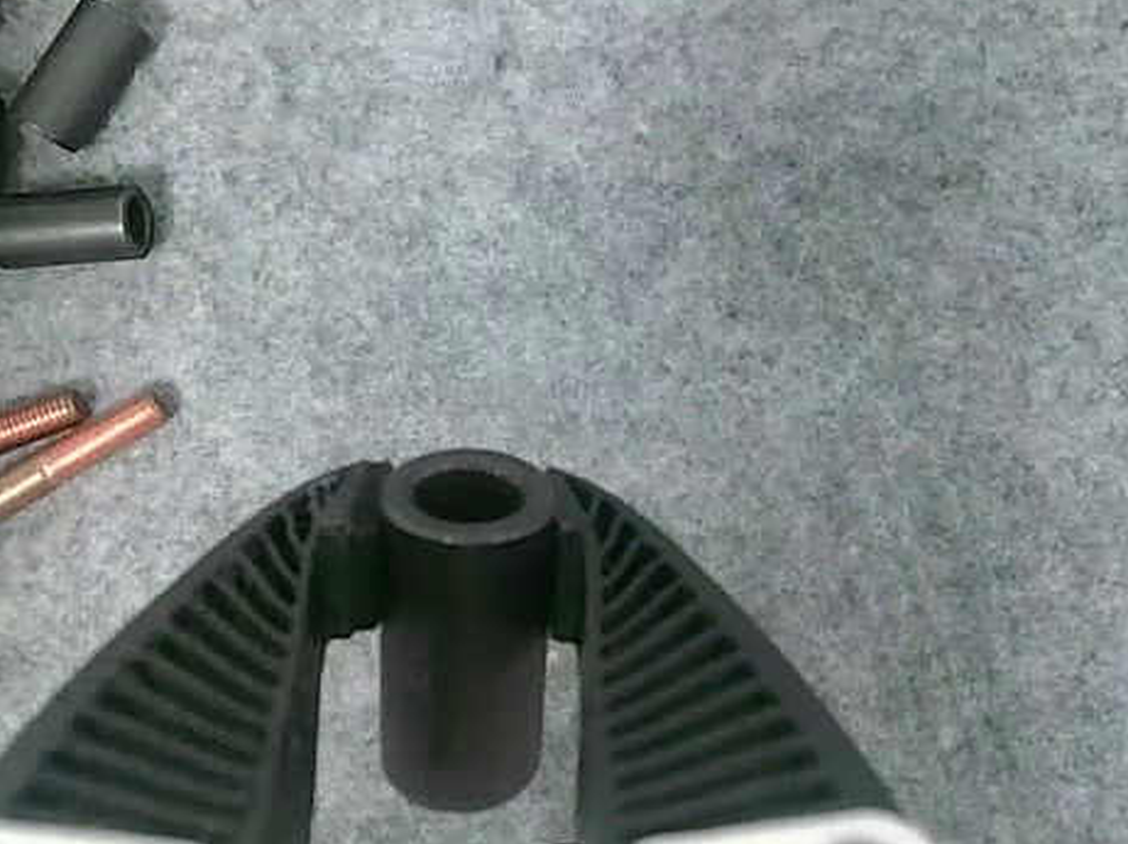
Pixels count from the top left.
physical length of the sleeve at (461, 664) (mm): 42
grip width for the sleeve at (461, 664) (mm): 19
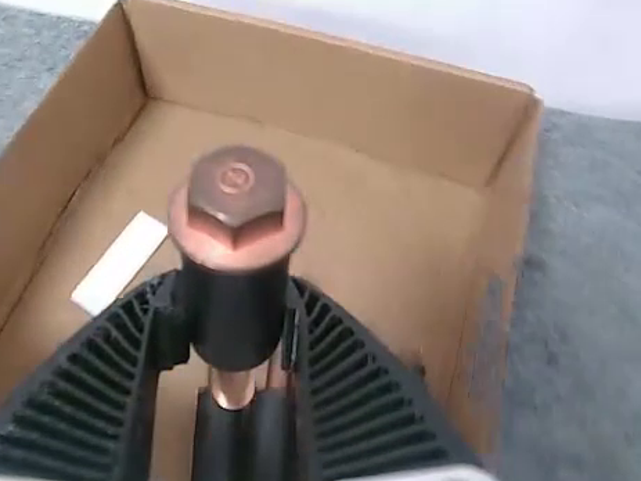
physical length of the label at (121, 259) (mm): 51
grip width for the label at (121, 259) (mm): 17
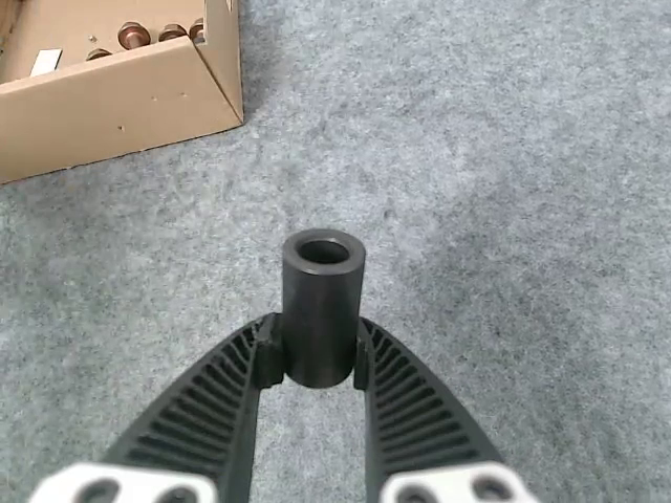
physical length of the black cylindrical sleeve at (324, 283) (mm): 43
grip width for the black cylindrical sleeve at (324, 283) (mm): 19
